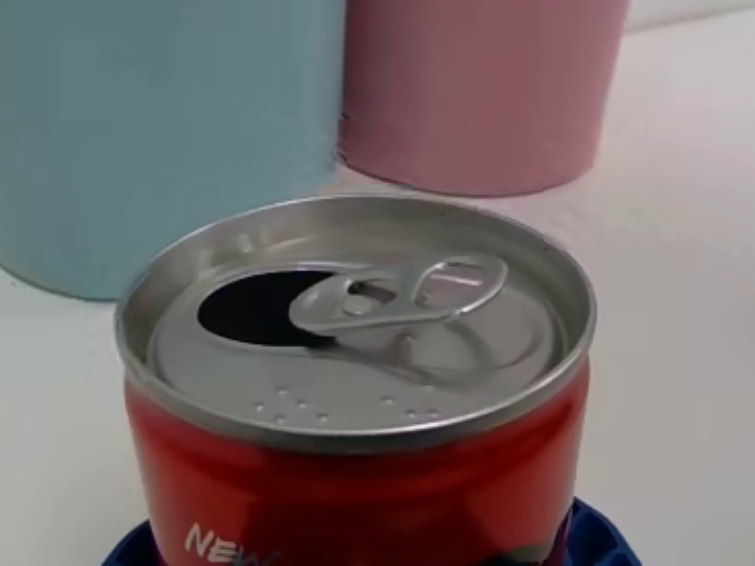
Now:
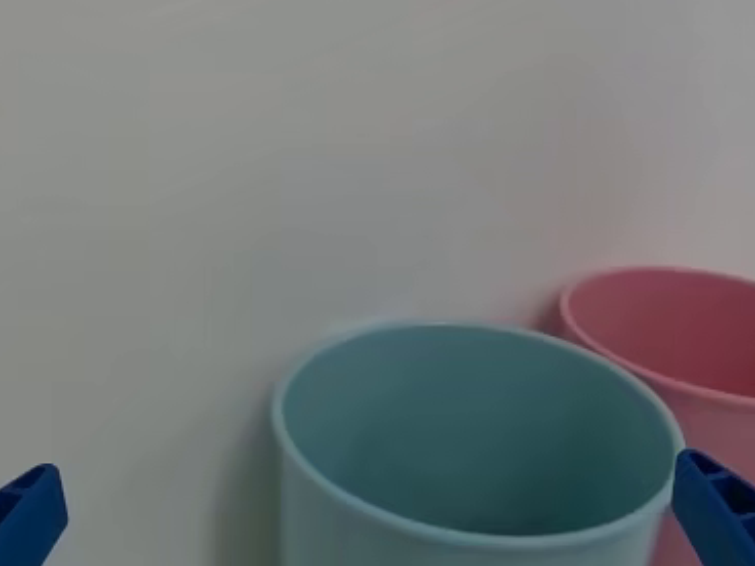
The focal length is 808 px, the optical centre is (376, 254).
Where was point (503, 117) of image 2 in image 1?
out of view
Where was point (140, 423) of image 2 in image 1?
out of view
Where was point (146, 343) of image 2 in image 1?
out of view
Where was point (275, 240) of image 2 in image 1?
out of view
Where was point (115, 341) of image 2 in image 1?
out of view
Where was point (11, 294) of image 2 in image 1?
out of view
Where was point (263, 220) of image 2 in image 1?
out of view
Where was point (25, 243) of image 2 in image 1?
out of view
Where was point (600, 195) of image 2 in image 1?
out of view
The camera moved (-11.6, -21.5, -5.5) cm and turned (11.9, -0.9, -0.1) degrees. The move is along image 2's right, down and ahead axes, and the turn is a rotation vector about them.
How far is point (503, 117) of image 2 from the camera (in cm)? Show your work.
Same point in image 1: out of view, so can't triangulate
Estimated depth ≈ 40.8 cm
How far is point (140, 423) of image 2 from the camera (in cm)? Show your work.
Same point in image 1: out of view, so can't triangulate
Estimated depth ≈ 34.2 cm
